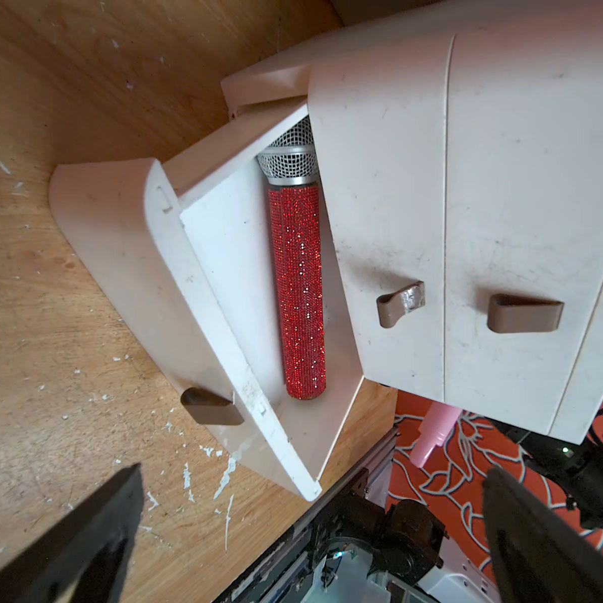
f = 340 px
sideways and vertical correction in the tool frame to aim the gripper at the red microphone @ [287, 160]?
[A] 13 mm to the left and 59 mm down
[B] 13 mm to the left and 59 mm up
B
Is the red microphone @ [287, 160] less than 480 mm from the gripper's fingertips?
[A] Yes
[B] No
A
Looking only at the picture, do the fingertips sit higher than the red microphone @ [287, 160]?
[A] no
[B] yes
A
